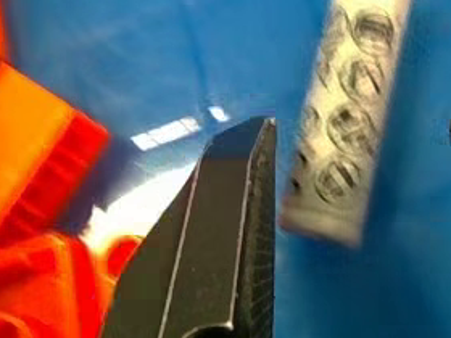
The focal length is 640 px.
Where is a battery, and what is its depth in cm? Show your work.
Position in the image: (345, 110)
Opposite edges: (308, 92), (387, 109)
Apparent size = sqrt((387 - 308)**2 + (109 - 92)**2) = 81 px
Actual size ~ 1.5 cm
Depth = focal length * actual size / apparent size = 640 * 1.5 / 81 = 11.9 cm
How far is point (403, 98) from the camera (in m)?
0.124
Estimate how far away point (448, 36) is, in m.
0.127
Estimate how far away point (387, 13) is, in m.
0.119
